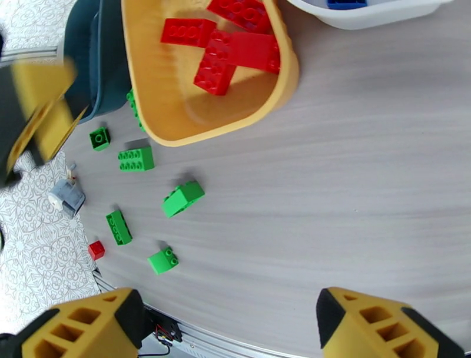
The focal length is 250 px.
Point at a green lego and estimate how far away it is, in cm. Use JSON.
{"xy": [187, 194], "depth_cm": 28.1}
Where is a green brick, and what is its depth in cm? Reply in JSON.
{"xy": [116, 222], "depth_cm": 41.4}
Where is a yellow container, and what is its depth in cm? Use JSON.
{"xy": [179, 113], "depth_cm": 26.4}
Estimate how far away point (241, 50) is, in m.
0.19
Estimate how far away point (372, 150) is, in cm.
18.6
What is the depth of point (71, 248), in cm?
62.2
